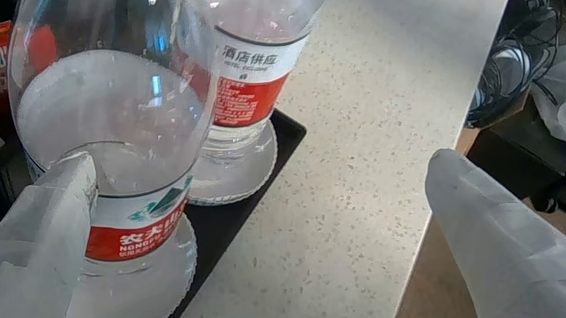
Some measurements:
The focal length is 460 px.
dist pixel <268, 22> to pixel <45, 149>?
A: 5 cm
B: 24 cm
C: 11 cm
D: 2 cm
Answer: C
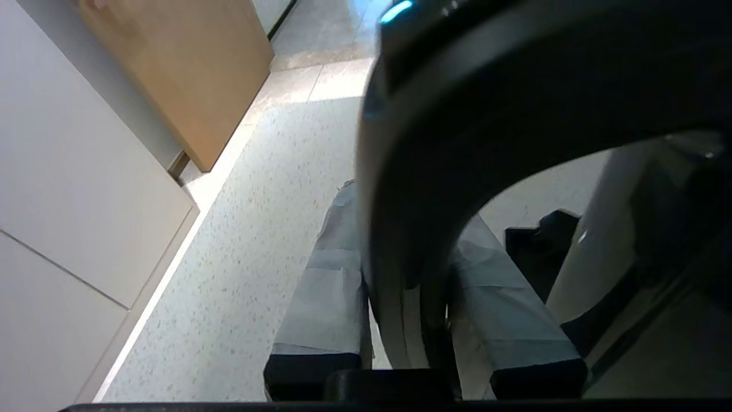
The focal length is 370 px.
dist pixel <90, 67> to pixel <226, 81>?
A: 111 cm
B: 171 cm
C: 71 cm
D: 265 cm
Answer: C
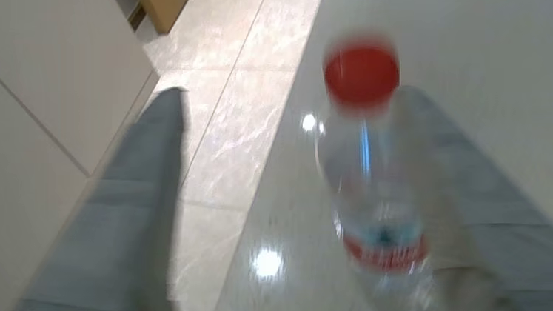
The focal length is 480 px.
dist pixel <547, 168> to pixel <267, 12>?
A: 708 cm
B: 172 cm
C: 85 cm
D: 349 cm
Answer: B
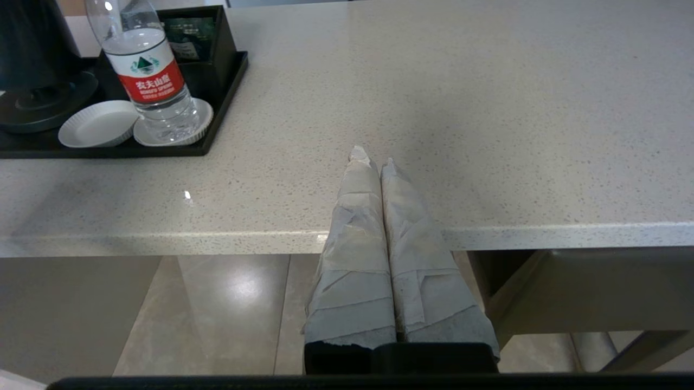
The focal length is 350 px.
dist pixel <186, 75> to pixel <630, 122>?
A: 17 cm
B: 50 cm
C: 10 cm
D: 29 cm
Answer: B
